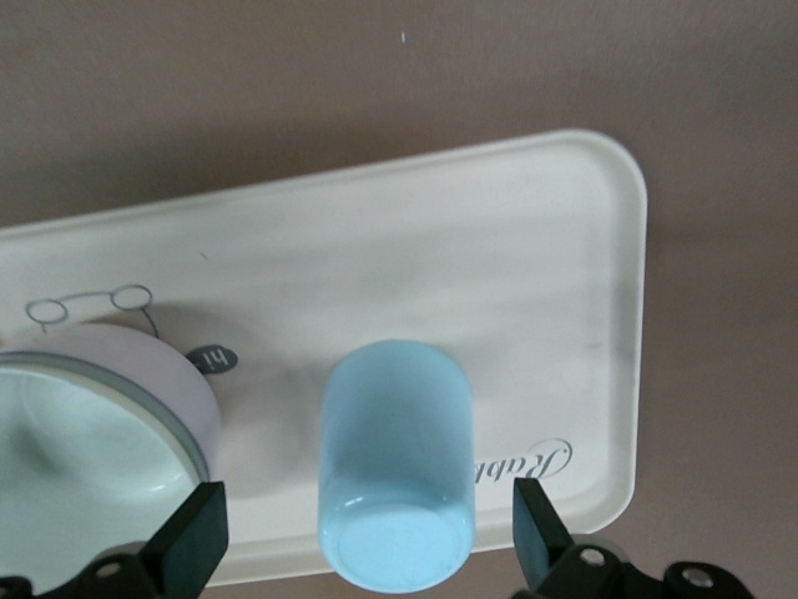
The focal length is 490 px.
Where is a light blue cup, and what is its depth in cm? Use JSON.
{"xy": [397, 468], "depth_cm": 16.3}
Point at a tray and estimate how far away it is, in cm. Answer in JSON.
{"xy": [524, 276], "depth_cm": 21.5}
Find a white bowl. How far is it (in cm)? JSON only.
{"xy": [106, 418], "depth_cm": 22.4}
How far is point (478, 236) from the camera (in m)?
0.21
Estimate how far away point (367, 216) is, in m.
0.20
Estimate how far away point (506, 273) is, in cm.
21.5
